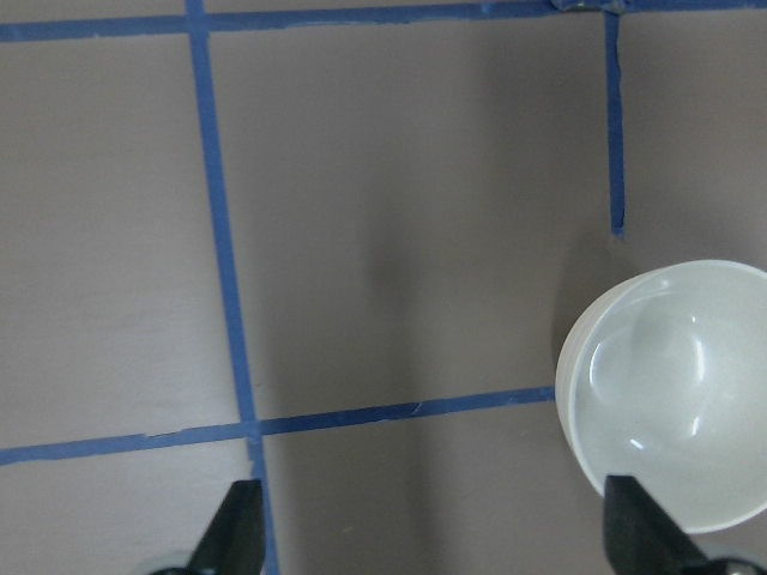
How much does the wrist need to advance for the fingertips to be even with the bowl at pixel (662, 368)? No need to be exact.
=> 21 centimetres
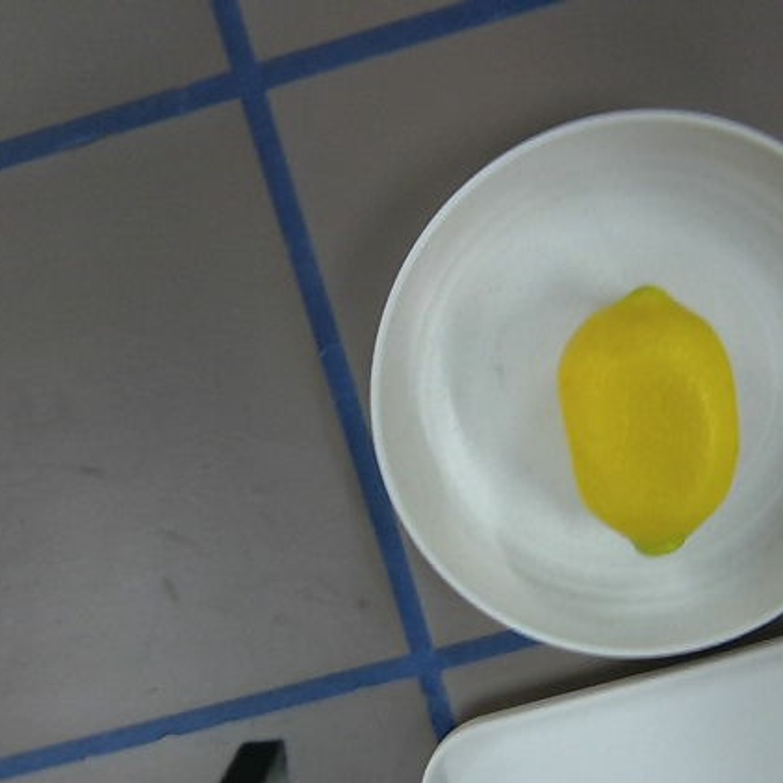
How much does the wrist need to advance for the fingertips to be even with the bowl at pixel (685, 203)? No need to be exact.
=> 18 centimetres
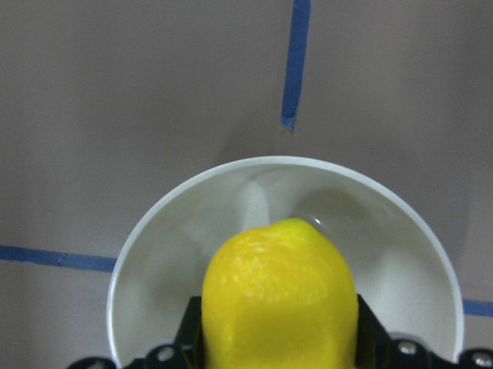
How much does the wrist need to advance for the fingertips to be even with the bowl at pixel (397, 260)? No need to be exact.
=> 3 centimetres
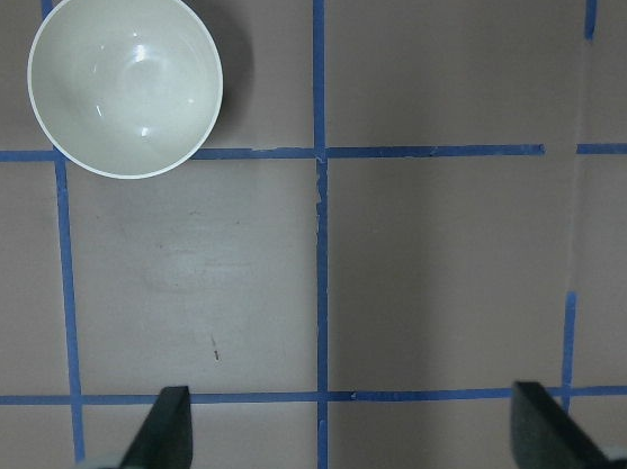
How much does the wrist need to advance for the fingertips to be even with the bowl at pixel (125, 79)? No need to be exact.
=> 33 centimetres
